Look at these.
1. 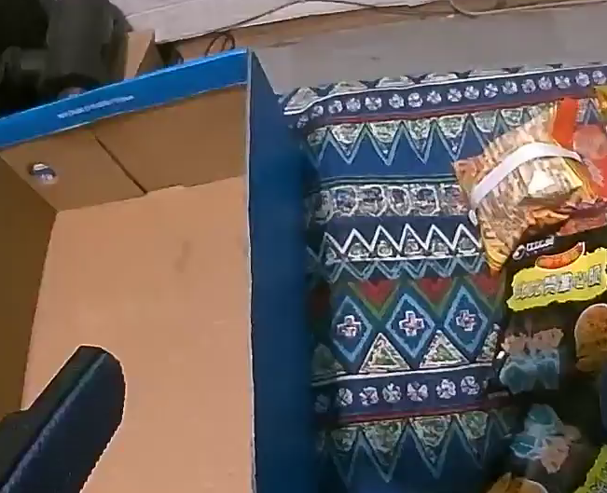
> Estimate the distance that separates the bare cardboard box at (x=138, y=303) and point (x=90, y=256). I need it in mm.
Straight line: 61 mm.
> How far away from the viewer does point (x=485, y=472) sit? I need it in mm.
About 295 mm from the camera.
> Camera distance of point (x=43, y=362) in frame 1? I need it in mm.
383 mm, roughly.
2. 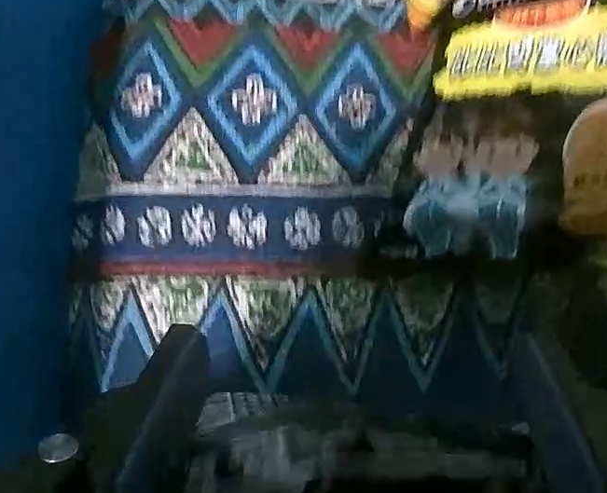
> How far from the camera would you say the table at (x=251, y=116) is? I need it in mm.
The camera is 184 mm from the table at (x=251, y=116).
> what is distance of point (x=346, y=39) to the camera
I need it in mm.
Roughly 193 mm.
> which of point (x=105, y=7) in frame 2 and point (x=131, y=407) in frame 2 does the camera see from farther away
Point (x=105, y=7) in frame 2 is the more distant one.
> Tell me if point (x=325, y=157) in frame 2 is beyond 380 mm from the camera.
no
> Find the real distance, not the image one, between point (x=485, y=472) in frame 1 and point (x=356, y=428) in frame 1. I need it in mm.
Approximately 78 mm.
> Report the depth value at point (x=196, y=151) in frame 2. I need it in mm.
Approximately 180 mm.
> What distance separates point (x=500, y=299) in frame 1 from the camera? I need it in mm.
It's about 349 mm away.
